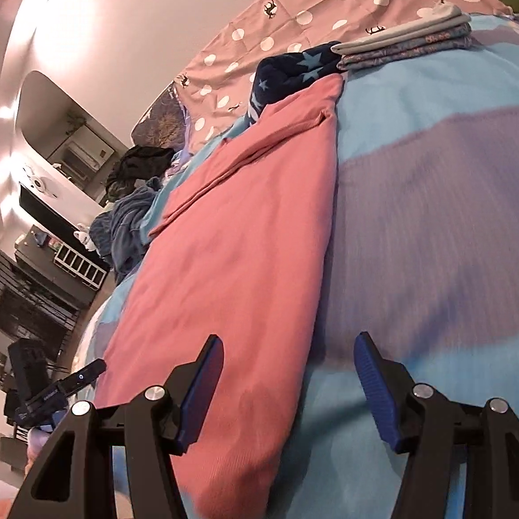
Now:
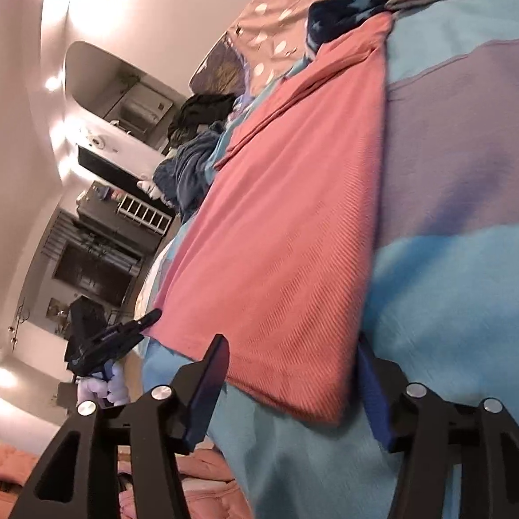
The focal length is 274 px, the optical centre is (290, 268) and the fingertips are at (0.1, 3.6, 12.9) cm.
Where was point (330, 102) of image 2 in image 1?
[273, 177]
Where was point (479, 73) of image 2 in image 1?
[441, 155]
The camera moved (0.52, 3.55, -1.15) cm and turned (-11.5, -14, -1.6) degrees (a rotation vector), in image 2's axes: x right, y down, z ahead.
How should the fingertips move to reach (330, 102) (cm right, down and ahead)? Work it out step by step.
Same point in image 1: (273, 177)
Lens distortion: too large to triangulate
Depth ≈ 24.7 cm
Right of the camera ≈ 4.1 cm
Down from the camera ≈ -17.5 cm
Offset = (right, down, depth) − fingertips = (4.1, -17.5, 24.7) − (0.1, 3.6, 12.9) = (4.0, -21.1, 11.8) cm
Would closing now pinch that exact spot? no
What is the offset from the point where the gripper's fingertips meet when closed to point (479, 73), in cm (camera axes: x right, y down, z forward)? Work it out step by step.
Same point in image 1: (441, 155)
Lens distortion: too large to triangulate
Depth ≈ 11.4 cm
Right of the camera ≈ 12.8 cm
Down from the camera ≈ -13.2 cm
Offset = (right, down, depth) − fingertips = (12.8, -13.2, 11.4) − (0.1, 3.6, 12.9) = (12.7, -16.8, -1.5) cm
Would closing now pinch that exact spot? no
